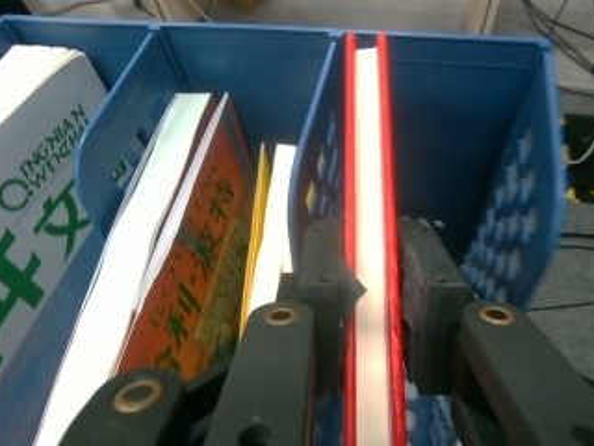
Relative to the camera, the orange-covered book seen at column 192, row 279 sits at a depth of 18.6cm.
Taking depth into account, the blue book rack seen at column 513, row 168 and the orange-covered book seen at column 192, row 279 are 15.1cm apart.
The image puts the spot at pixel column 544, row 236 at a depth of 12.0cm.
